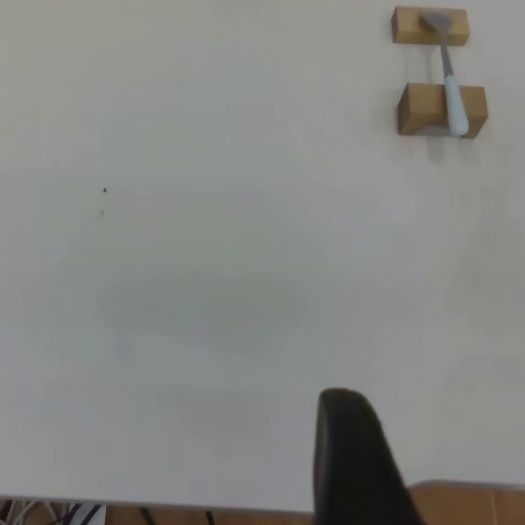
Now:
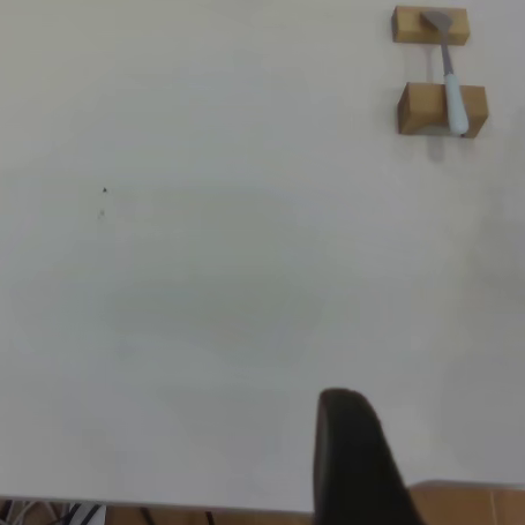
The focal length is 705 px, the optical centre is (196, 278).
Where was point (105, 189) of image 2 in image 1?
[105, 190]
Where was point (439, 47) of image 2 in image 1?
[438, 48]
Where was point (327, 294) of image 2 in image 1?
[326, 295]
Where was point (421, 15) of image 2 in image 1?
[421, 16]
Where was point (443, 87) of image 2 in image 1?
[443, 87]
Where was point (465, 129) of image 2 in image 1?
[465, 130]
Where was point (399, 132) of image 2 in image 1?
[399, 132]
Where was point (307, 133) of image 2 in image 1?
[307, 133]
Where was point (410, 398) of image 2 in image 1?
[409, 398]
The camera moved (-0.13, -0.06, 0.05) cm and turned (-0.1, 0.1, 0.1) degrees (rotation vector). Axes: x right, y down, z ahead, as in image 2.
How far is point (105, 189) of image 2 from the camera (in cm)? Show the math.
Same point in image 1: (105, 190)
Lens distortion: small
Without the rotation = (105, 190) rotated by (0.1, -0.1, -0.1) degrees = (104, 189)
Shift in x = 104 - 105 = -1 px, too small to triangulate
Estimated depth ~ 55.7 cm
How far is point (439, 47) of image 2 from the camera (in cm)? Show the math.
Same point in image 1: (438, 48)
Lens distortion: small
Without the rotation = (438, 48) rotated by (0.1, -0.1, -0.1) degrees = (436, 46)
Shift in x = 436 - 439 = -3 px, too small to triangulate
Estimated depth ~ 62.4 cm
